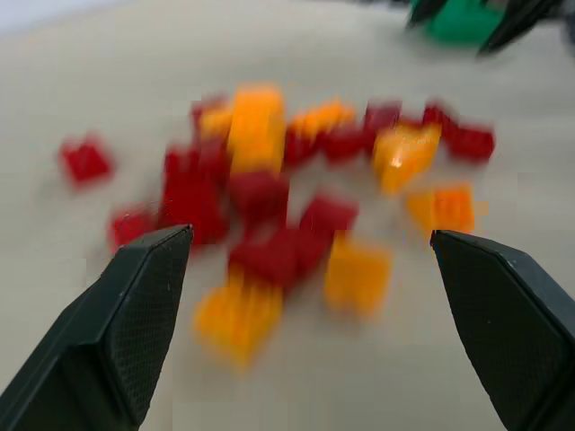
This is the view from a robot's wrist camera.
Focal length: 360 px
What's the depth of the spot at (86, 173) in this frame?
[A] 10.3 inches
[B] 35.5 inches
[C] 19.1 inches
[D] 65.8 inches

[A] 10.3 inches

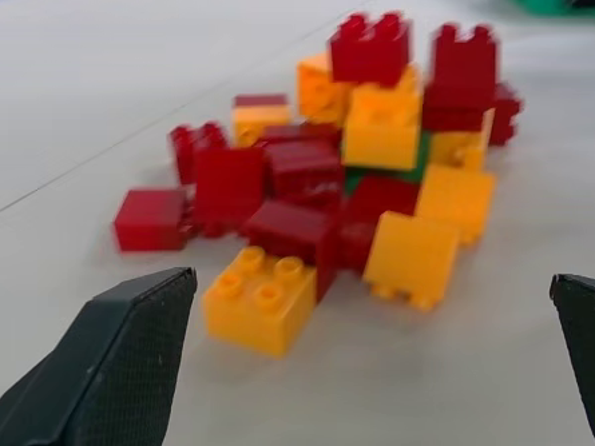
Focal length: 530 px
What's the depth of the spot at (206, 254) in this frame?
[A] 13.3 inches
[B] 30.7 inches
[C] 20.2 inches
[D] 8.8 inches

[D] 8.8 inches

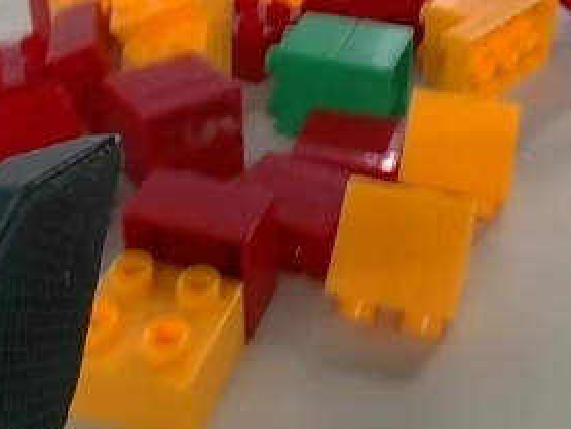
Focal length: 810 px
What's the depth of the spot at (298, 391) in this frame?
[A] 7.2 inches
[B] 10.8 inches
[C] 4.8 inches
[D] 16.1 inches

[A] 7.2 inches

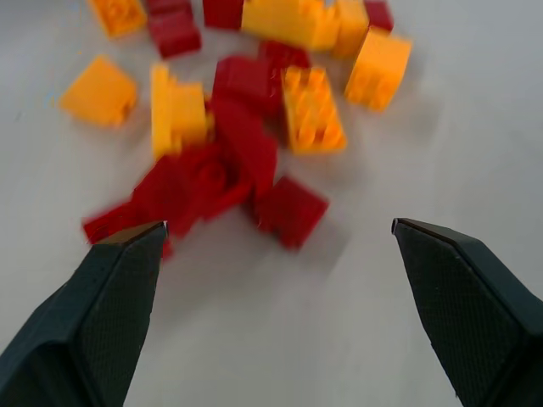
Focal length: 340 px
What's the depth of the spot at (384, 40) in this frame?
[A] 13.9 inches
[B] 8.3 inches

[B] 8.3 inches

